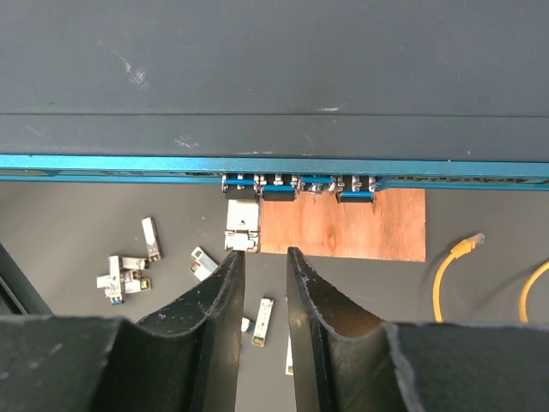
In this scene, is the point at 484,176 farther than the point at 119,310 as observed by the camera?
No

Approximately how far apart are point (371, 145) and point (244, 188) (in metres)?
0.048

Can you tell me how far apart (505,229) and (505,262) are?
38 mm

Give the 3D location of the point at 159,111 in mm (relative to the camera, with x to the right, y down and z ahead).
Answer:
(-42, -35, 121)

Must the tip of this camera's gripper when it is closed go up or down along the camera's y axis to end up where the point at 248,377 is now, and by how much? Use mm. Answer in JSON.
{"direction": "down", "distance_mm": 177}

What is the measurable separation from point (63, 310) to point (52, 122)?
1.293ft

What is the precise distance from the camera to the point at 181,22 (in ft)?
0.409

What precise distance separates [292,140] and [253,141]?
0.044 ft

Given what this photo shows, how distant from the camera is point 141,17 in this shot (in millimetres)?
126

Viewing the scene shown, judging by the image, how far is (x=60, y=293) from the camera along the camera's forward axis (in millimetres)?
433

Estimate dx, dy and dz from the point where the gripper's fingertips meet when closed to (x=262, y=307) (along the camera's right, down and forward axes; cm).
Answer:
(-1.1, 9.7, 24.8)

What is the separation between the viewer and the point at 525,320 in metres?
0.365

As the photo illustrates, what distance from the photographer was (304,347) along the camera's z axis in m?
0.079

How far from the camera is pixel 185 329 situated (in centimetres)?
6.5

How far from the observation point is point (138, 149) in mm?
120

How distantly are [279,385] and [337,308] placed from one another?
355 millimetres

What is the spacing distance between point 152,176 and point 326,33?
0.093m

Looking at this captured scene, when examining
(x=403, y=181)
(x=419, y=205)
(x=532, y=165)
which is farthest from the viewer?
(x=419, y=205)

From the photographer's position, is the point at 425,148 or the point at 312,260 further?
the point at 312,260

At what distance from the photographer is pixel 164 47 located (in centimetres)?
12.4

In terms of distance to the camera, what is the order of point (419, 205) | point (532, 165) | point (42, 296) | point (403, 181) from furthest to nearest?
1. point (42, 296)
2. point (419, 205)
3. point (403, 181)
4. point (532, 165)

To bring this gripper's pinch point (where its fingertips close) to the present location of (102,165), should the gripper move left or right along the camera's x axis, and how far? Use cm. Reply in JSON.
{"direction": "left", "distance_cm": 5.8}

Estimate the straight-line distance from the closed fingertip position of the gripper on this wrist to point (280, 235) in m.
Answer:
0.257

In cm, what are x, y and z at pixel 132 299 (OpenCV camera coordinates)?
(-17.8, 11.5, 42.1)

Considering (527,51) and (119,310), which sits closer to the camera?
(527,51)

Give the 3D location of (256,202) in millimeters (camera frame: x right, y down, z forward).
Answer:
(-7, -3, 134)

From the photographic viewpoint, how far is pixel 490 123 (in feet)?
0.372
